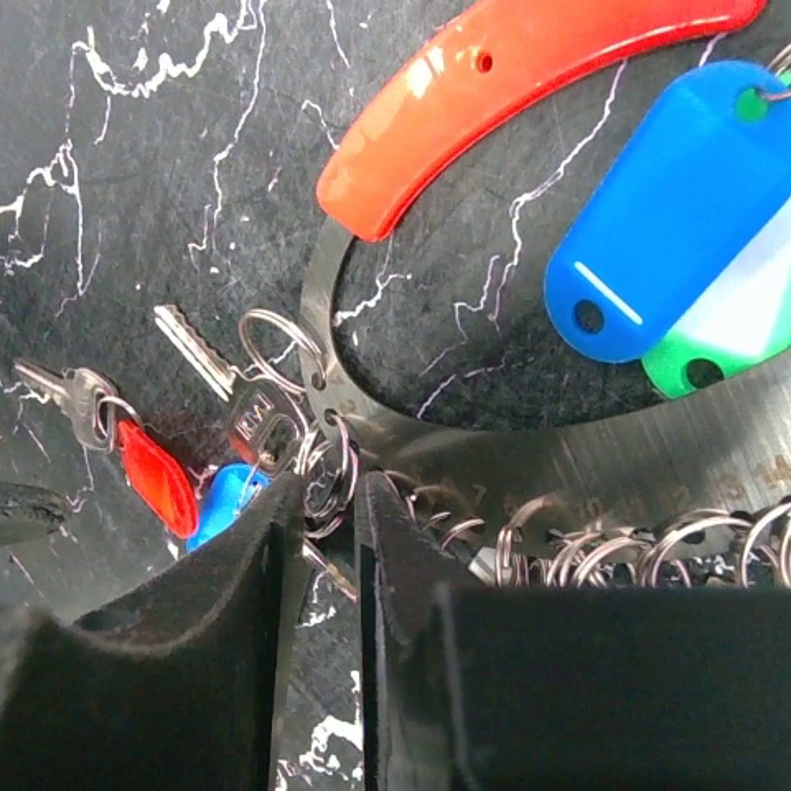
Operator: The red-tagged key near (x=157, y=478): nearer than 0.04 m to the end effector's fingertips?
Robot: no
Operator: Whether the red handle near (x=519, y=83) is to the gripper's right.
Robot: yes
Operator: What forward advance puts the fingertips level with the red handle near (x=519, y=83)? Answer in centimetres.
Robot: 2.4 cm
